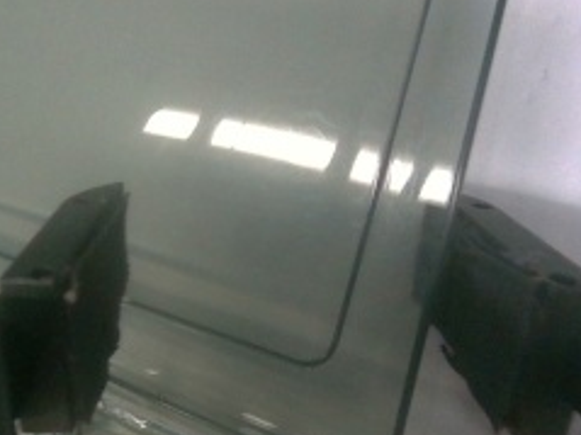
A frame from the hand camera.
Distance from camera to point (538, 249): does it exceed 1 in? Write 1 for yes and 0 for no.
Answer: 1
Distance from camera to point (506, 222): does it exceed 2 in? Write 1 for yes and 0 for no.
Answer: 1
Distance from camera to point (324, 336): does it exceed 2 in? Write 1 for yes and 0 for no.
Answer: 1
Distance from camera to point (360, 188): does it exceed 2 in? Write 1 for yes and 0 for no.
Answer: 1
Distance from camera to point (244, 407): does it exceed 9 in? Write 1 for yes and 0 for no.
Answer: 0
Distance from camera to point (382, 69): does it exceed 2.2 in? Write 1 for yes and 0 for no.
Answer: 1
